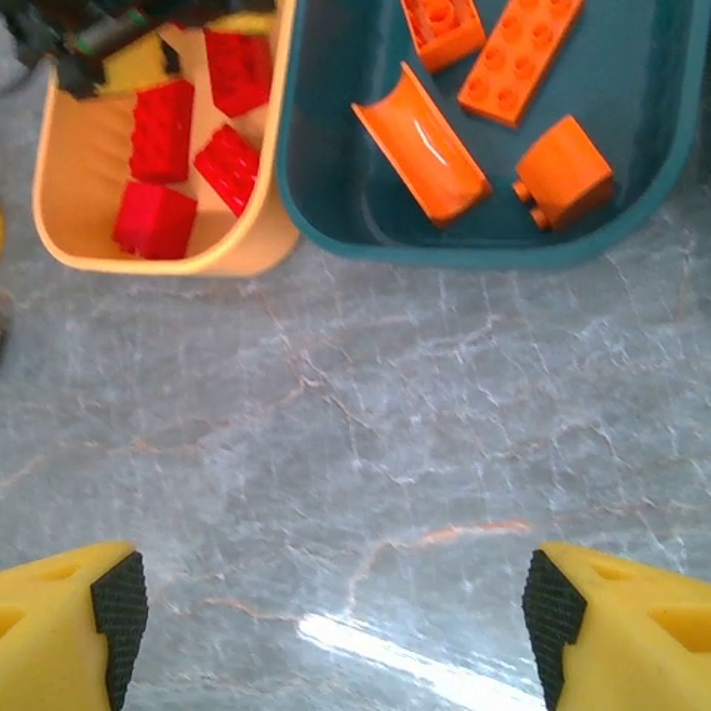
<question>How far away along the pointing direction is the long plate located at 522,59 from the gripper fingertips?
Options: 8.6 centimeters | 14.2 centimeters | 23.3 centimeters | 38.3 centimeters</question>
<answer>23.3 centimeters</answer>
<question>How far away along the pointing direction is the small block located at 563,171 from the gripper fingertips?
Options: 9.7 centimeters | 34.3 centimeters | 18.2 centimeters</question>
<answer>18.2 centimeters</answer>
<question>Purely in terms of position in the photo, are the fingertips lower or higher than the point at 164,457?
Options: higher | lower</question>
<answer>lower</answer>
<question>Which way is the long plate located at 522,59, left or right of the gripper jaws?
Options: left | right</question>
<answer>right</answer>
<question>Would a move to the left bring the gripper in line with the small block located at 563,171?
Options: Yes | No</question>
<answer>No</answer>
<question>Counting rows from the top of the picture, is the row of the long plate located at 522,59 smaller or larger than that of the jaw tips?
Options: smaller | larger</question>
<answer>smaller</answer>
